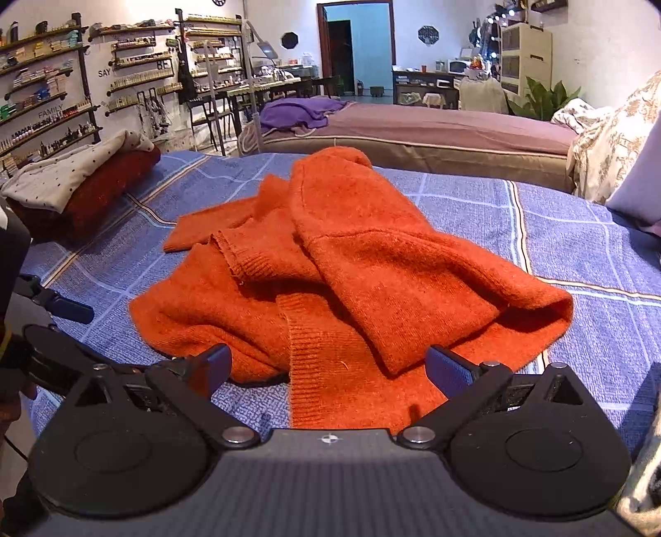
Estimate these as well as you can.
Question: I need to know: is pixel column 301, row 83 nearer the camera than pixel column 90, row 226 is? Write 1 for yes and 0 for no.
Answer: 0

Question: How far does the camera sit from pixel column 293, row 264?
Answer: It's about 240 millimeters away.

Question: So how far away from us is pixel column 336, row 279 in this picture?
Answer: About 223 millimeters.

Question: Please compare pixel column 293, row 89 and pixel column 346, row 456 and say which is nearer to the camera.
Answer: Should be pixel column 346, row 456.

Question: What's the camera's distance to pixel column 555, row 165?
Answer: 769 millimeters, roughly.

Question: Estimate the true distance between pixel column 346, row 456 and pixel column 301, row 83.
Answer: About 4130 millimeters, straight-line.

